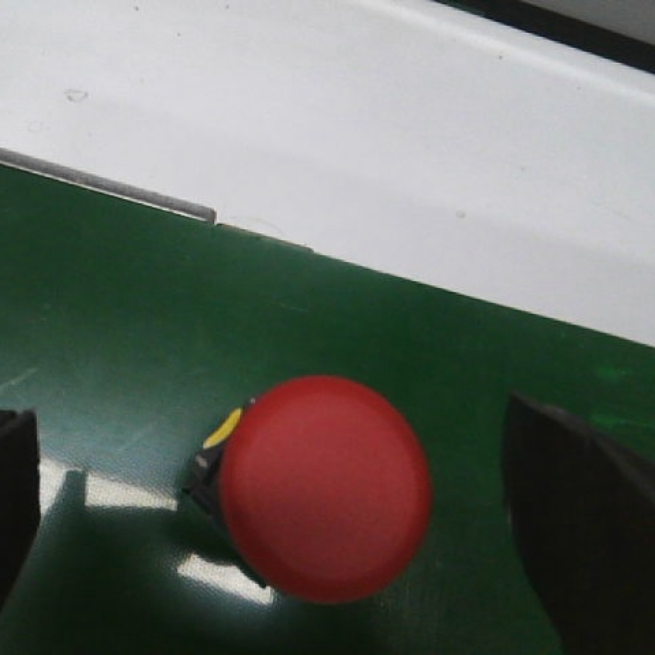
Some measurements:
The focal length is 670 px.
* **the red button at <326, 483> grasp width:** 3.8 cm
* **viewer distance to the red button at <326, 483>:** 11.6 cm
